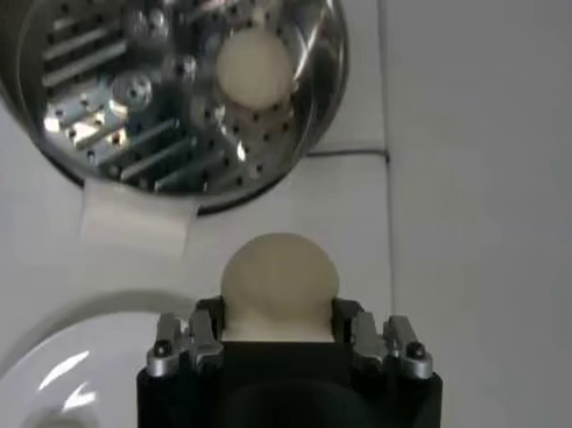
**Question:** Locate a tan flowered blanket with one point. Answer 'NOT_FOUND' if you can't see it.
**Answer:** NOT_FOUND

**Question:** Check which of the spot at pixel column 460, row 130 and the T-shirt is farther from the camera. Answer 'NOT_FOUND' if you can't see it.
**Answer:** NOT_FOUND

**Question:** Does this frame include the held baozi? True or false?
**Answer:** True.

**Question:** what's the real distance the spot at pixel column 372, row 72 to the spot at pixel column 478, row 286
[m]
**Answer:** 0.371

